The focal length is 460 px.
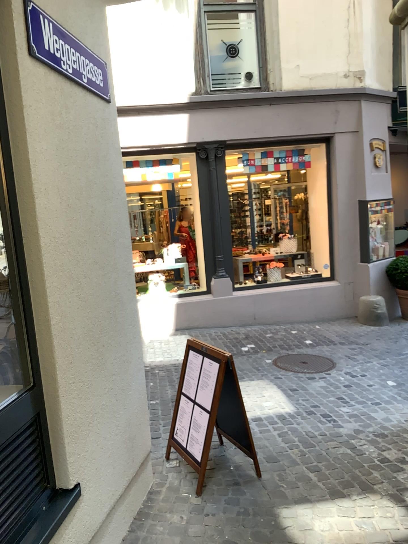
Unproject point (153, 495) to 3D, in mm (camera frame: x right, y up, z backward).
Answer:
(-308, -1334, -2707)

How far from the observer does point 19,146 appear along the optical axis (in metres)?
1.64

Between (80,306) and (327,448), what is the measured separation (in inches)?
85.4

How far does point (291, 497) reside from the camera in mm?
2660

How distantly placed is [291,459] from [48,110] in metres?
2.61

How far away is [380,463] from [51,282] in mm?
2449

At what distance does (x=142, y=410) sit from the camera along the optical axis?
2826 mm

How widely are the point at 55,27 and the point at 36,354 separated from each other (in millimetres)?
1334

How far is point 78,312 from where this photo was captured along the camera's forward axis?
1.98 m

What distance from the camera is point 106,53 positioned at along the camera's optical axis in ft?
8.16

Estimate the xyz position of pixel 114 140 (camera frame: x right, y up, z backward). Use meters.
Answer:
(-0.50, 0.72, -2.52)

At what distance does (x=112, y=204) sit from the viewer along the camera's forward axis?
8.02ft

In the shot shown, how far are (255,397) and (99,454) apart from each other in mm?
2362

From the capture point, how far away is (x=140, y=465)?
9.11 feet

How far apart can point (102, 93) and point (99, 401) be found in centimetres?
156

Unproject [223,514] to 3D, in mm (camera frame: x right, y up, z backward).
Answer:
(101, -1350, -2525)

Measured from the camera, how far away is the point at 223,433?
289 centimetres

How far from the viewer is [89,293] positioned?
2.11m
